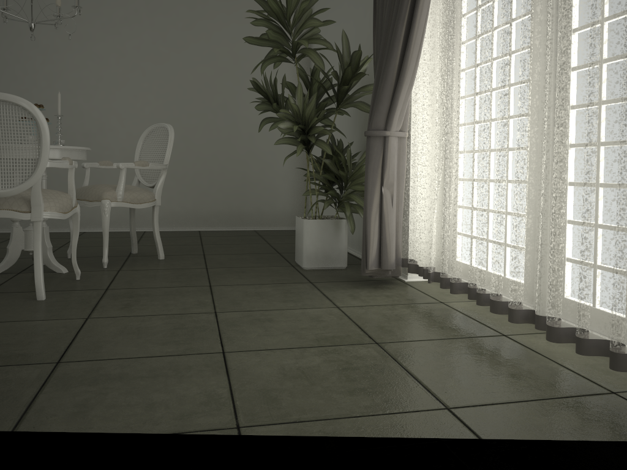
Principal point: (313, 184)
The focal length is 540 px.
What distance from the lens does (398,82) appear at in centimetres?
302

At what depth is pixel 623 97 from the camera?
1642 mm

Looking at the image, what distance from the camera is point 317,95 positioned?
13.7ft

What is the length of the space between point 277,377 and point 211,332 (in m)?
0.58

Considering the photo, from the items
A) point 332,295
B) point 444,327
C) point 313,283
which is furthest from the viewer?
point 313,283

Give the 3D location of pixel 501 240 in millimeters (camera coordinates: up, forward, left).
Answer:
(-239, 2295, -797)

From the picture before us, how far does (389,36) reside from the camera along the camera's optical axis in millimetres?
3029

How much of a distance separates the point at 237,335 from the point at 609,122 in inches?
63.7

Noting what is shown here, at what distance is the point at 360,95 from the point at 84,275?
2.19 m

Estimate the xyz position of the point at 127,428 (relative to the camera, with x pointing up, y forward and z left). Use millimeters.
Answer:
(-656, 1452, 499)

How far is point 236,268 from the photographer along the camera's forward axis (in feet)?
12.4

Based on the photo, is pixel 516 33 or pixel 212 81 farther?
pixel 212 81

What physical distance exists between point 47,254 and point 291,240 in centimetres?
240

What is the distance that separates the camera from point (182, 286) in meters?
3.21

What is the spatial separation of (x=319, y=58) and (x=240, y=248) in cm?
198

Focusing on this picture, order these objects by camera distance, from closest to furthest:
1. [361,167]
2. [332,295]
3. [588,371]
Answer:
[588,371] → [332,295] → [361,167]

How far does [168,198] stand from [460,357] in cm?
457

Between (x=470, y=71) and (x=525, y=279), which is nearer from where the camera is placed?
(x=525, y=279)

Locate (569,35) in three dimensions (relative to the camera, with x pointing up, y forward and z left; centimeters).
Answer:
(52, 188, -89)

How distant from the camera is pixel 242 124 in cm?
619

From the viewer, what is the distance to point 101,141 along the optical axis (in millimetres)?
5857

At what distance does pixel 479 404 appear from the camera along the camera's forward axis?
1.64 meters

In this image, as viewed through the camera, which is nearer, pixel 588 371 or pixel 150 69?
pixel 588 371
